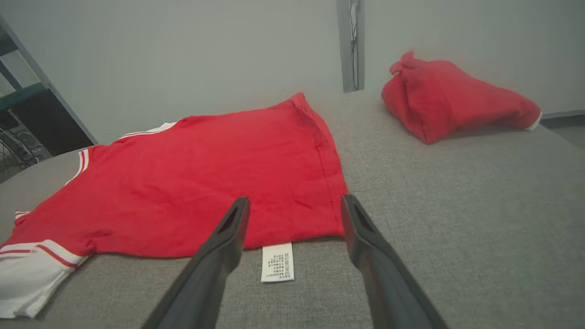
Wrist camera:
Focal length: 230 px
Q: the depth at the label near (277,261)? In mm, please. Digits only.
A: 179
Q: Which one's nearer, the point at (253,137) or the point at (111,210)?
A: point at (111,210)
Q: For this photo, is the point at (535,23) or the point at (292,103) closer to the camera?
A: point at (292,103)
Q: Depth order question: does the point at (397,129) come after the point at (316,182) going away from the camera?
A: yes
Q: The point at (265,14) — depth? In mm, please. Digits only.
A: 598
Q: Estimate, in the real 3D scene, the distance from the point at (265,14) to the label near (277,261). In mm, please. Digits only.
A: 664
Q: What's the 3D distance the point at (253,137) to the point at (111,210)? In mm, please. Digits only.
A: 196
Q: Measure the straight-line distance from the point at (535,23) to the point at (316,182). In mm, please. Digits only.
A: 826
